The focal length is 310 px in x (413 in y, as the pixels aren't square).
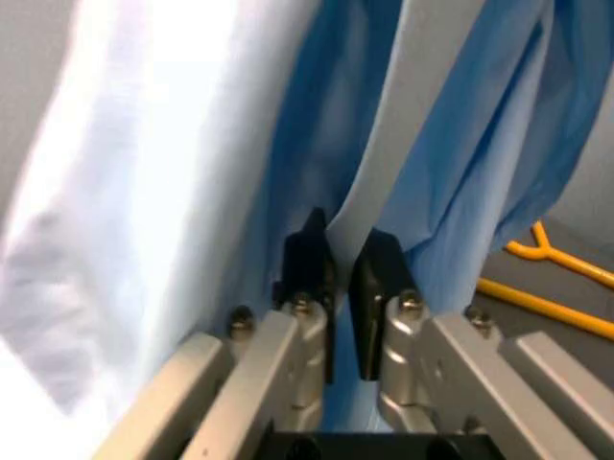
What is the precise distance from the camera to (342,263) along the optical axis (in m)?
0.119

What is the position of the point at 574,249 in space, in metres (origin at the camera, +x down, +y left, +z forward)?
(0.017, -0.321, 0.371)

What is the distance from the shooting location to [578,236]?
15.77 inches

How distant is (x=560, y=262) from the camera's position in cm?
34.6

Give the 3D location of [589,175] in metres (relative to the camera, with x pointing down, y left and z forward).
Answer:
(-0.055, -0.380, 0.417)

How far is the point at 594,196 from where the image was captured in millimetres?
412

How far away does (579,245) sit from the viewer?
1.253 ft

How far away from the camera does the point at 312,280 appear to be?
103mm

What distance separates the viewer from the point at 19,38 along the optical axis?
0.380 meters

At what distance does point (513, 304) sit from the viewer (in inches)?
11.76

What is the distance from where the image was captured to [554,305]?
0.958 ft
